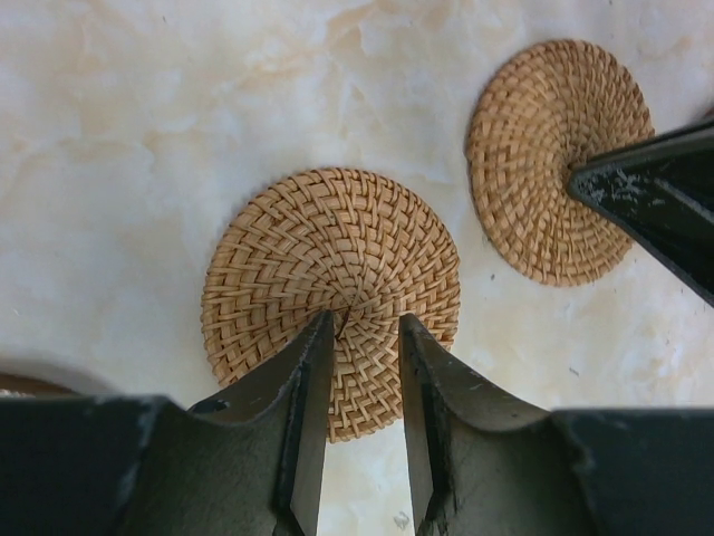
Input: Can you tell how far the point at (512, 145) is from the camera? Give it in mm.
Output: 176 millimetres
Input: Using depth, how far is the point at (76, 408) from the point at (512, 145)? Give it in mm.
Output: 175 millimetres
Input: What's the distance from my viewpoint to the point at (63, 350)? Give it in mm.
Output: 129 millimetres
Input: How much distance separates the camera from the point at (121, 353)? Give it in mm.
Output: 135 millimetres
